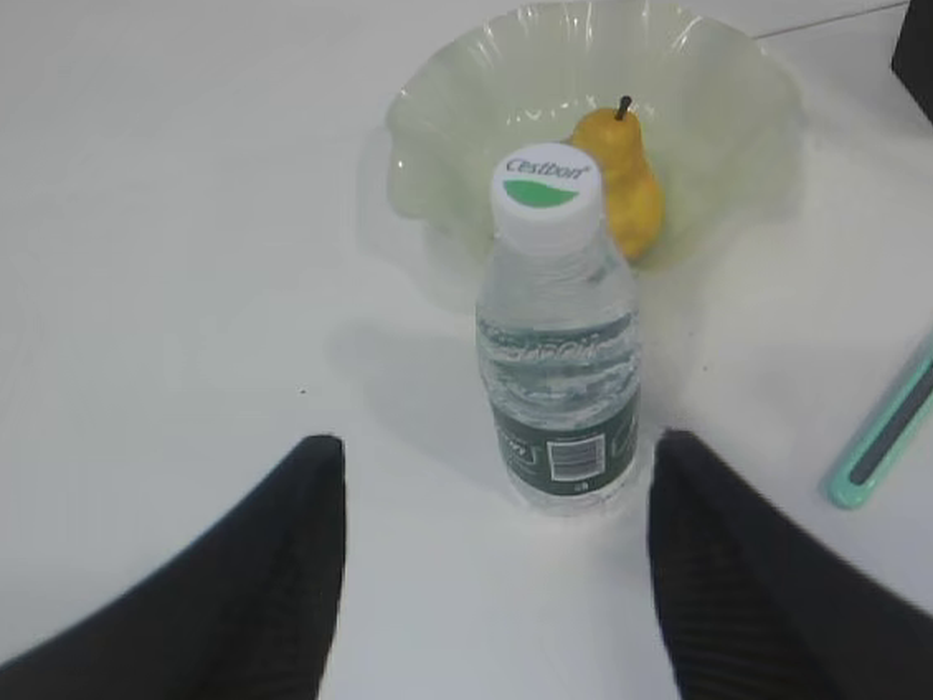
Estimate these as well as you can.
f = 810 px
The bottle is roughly 0.054 m across.
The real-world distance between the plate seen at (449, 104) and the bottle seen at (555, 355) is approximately 0.251 m.
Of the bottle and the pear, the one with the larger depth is the pear.
